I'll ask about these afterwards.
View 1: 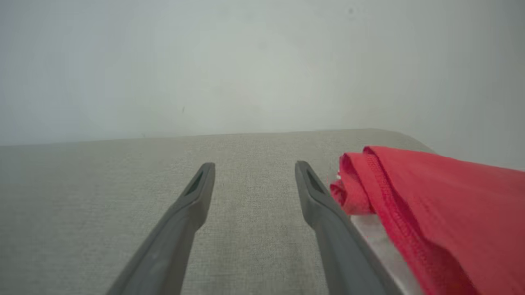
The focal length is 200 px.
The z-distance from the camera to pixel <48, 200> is 0.209m.
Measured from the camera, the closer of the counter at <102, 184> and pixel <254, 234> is pixel <254, 234>.
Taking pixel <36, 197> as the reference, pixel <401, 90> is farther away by 0.304m.
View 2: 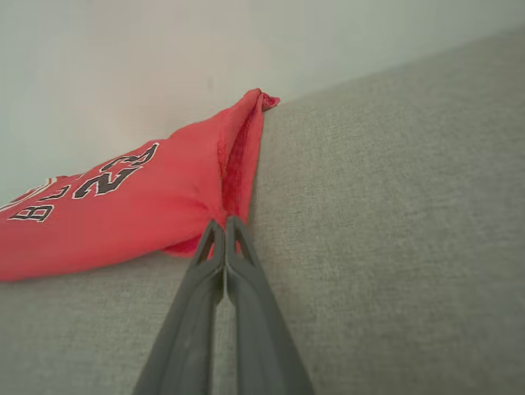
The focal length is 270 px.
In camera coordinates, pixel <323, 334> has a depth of 0.091m.
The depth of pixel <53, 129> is 0.466m.
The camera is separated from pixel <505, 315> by 0.080m.
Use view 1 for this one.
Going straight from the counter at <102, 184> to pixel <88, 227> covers 0.067m.
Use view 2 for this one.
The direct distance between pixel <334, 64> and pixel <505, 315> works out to 0.374m.
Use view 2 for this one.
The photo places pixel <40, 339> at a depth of 0.128m.
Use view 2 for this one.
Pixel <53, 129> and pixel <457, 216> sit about 0.599m from each other.
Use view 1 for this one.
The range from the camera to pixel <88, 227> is 0.184m.
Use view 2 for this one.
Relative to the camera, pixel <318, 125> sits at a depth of 0.198m.
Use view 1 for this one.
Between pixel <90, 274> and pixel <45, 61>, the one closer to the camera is pixel <90, 274>.
